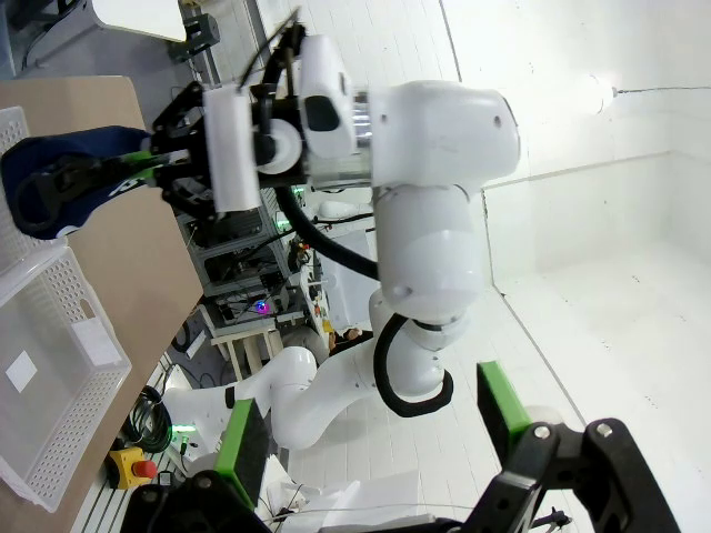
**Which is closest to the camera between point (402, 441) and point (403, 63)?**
Point (402, 441)

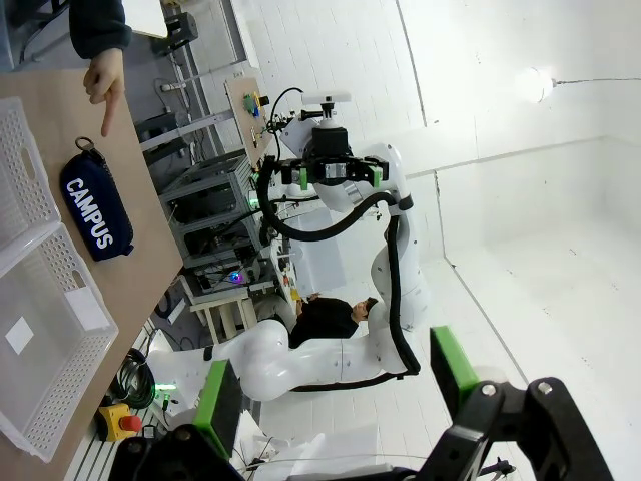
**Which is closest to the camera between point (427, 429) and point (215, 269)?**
Point (427, 429)

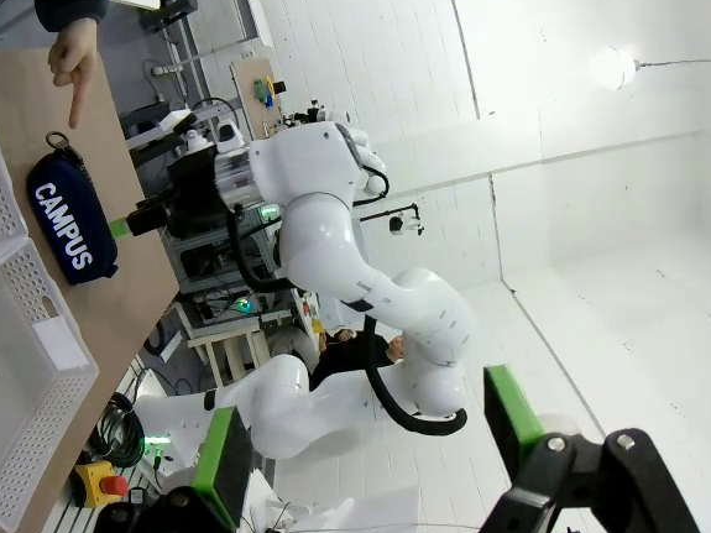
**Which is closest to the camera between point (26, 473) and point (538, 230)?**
Point (26, 473)

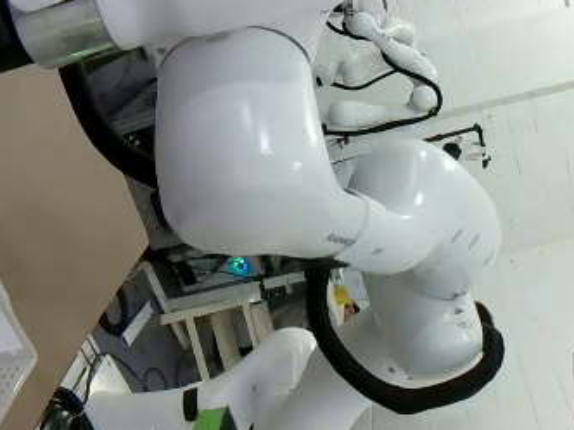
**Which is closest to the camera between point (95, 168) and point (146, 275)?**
Point (95, 168)

